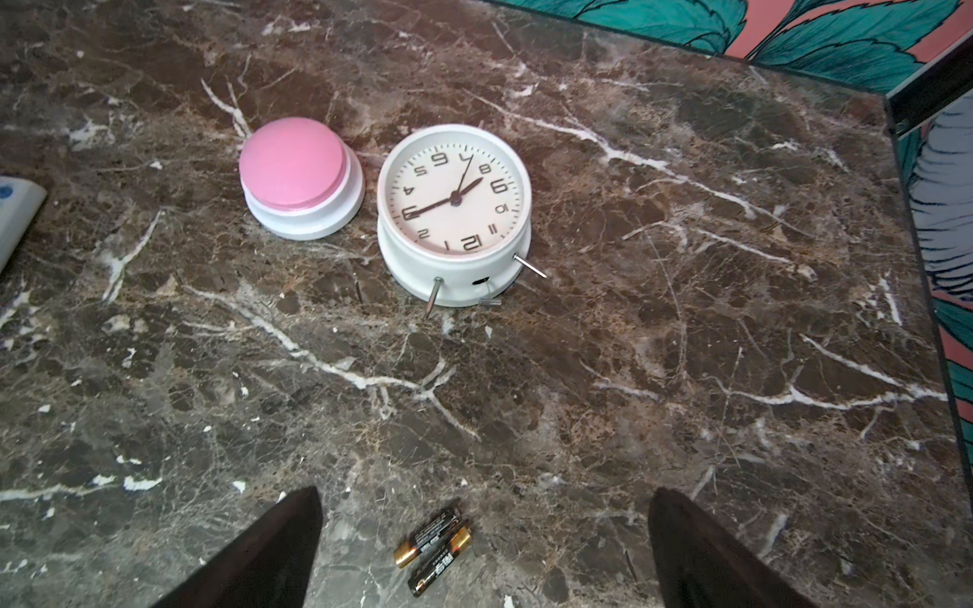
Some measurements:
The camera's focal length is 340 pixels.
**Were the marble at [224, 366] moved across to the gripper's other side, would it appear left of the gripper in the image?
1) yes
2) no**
2) no

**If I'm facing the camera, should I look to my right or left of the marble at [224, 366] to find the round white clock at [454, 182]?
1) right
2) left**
2) left

